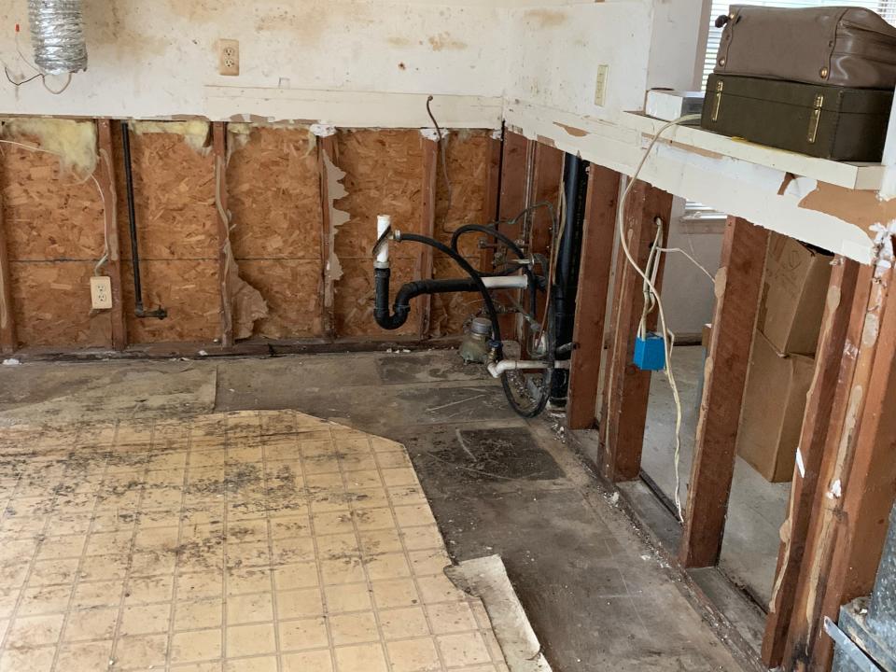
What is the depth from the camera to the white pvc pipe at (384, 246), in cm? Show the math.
Opposite edges: (384, 214), (381, 268)
Physical size parallel to the image plane: about 21.0 cm
Apparent size = sqrt((384 - 381)^2 + (268 - 214)^2) = 54 px
Focal length: about 820 px
Depth = focal length * physical size / apparent size = 820 * 21.0 / 54 = 318.9 cm
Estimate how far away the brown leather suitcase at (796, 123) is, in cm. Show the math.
Opposite edges: (702, 108), (888, 127)
Physical size parallel to the image plane: about 38.1 cm
Apparent size = sqrt((888 - 702)^2 + (127 - 108)^2) = 187 px
Depth = focal length * physical size / apparent size = 820 * 38.1 / 187 = 167.1 cm
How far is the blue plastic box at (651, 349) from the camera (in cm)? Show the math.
Opposite edges: (649, 331), (649, 371)
Physical size parallel to the image plane: about 13.0 cm
Apparent size = 371 - 331 = 40 px
Depth = focal length * physical size / apparent size = 820 * 13.0 / 40 = 266.5 cm
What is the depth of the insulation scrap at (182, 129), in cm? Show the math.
Opposite edges: (129, 122), (210, 145)
Physical size parallel to the image plane: about 38.9 cm
Apparent size = sqrt((210 - 129)^2 + (145 - 122)^2) = 84 px
Depth = focal length * physical size / apparent size = 820 * 38.9 / 84 = 379.7 cm
